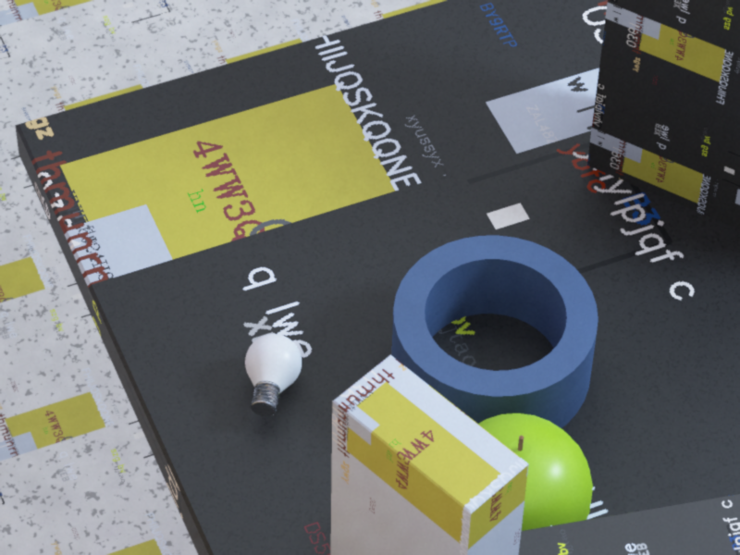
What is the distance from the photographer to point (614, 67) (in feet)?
4.789

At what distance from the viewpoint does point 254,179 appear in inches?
59.83

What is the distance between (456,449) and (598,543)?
12.6 centimetres

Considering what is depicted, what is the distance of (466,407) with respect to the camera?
1.377 m

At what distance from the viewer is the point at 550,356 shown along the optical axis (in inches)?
54.42

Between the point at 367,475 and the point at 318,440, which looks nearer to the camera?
the point at 367,475

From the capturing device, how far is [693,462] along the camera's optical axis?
140.0 cm

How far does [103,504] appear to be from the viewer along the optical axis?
2.156 metres

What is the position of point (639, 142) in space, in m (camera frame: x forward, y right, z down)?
(1.493, 0.153, -0.077)

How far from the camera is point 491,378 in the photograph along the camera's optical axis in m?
1.373

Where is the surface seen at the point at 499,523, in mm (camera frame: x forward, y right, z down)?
(1198, 59, 112)

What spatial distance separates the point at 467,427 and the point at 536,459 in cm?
12.7

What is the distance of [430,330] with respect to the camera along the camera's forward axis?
1.441 meters

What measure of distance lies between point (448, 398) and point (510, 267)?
9.2 centimetres

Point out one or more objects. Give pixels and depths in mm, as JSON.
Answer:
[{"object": "bulb", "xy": [271, 370], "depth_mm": 1402}]

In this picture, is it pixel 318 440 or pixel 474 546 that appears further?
pixel 318 440

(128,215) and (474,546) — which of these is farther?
(128,215)

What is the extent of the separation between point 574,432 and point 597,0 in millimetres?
328
